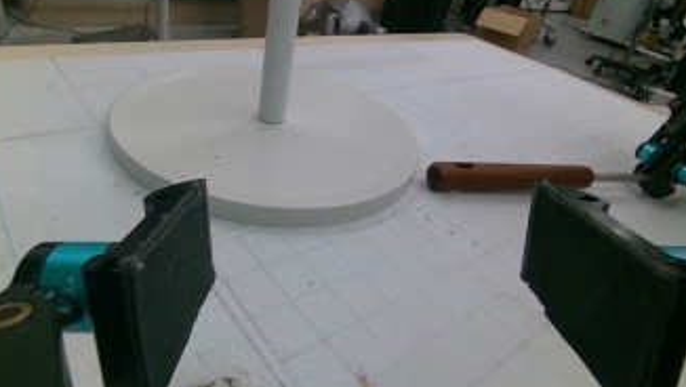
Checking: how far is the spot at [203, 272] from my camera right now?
94 mm

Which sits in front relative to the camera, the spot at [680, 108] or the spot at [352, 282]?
the spot at [352, 282]

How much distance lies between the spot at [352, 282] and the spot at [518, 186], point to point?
159 mm

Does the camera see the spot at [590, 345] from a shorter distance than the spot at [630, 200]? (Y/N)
Y

